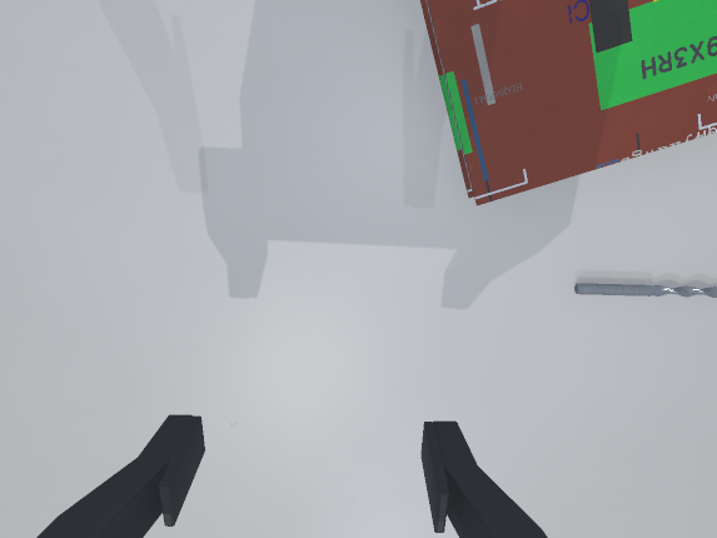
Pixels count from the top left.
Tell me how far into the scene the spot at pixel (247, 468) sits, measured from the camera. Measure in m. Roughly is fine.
0.20
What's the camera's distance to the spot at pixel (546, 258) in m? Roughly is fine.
0.17
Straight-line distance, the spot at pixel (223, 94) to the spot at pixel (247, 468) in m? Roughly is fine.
0.15
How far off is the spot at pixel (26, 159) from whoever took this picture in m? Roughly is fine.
0.16
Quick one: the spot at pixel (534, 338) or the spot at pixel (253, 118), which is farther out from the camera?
spot at pixel (534, 338)
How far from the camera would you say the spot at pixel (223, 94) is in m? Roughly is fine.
0.15
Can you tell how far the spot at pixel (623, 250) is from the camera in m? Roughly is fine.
0.17
